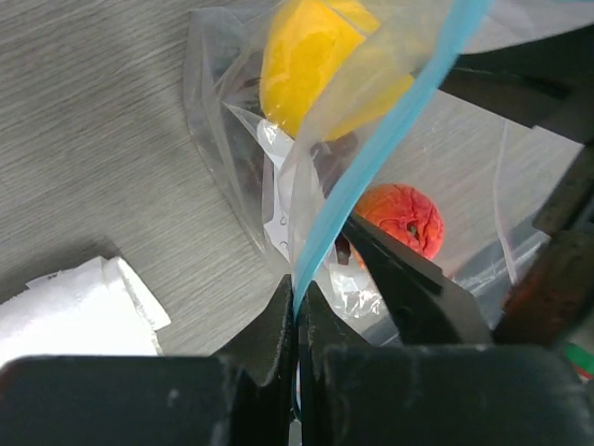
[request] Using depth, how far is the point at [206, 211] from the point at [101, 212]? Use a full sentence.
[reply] The actual distance between the point at [206, 211] and the point at [101, 212] is close to 67 millimeters.
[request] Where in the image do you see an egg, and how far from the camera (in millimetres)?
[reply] I don't see an egg.
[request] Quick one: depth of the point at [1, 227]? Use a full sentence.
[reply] The depth at the point at [1, 227] is 252 millimeters.
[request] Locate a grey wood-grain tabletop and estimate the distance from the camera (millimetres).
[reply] [72, 102], 250 millimeters
